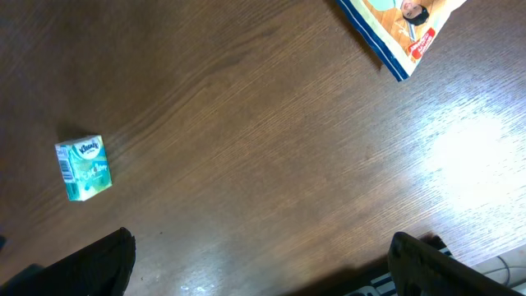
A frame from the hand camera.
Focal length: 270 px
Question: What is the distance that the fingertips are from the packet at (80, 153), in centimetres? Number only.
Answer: 32.5

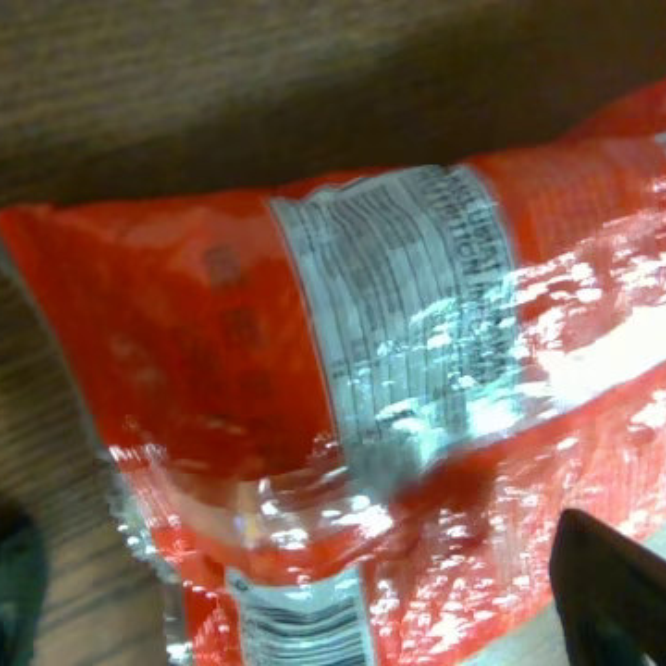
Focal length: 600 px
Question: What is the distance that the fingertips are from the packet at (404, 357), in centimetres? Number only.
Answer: 3.8

